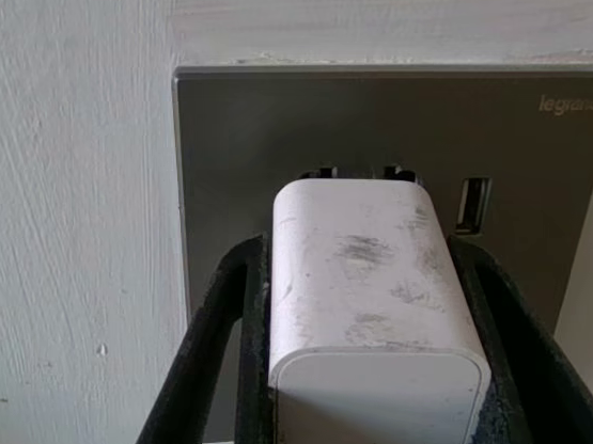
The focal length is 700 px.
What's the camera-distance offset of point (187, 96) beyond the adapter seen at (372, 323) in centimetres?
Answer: 3.2 cm
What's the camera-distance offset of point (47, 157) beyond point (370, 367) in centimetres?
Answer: 4.7 cm
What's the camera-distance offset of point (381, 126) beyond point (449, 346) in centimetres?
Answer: 4.3 cm
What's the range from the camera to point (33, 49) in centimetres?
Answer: 12.9 cm
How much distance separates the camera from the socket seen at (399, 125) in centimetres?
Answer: 13.4 cm
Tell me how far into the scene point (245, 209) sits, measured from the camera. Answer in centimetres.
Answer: 13.7 cm
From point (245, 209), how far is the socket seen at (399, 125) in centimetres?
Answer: 3.4 cm
